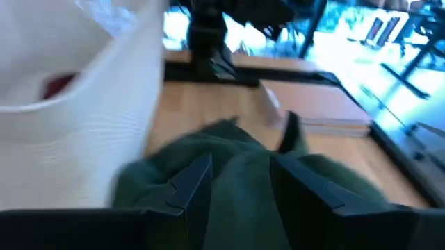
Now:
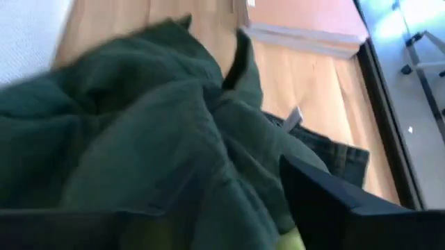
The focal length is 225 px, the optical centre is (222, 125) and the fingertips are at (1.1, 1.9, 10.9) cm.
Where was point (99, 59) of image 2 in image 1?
[176, 147]
